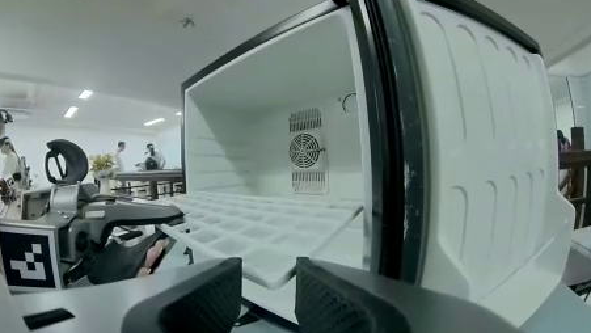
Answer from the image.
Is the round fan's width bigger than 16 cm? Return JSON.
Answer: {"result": false}
